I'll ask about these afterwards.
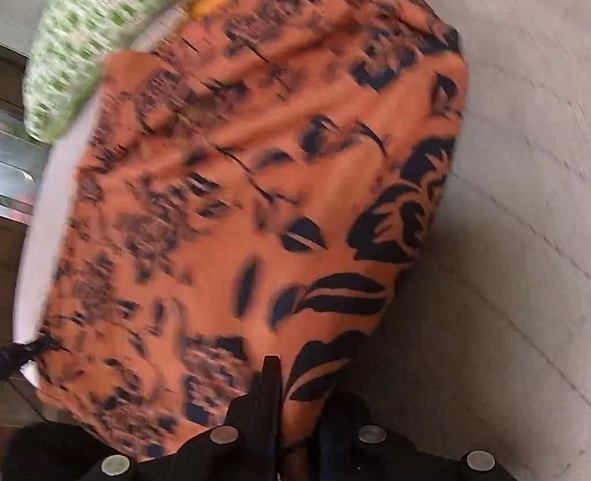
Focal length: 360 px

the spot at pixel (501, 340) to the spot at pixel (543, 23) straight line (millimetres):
172
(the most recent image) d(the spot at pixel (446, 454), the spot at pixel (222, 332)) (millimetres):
117
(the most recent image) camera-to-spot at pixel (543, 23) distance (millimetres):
132
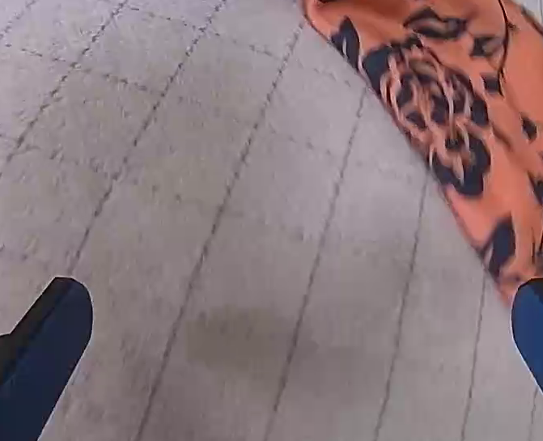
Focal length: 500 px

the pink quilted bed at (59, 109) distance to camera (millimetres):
149
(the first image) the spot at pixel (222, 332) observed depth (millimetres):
168
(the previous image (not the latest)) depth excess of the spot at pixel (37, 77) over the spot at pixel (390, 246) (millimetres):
418
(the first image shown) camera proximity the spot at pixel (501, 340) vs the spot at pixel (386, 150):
spot at pixel (501, 340)
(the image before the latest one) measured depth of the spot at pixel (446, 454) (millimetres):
107
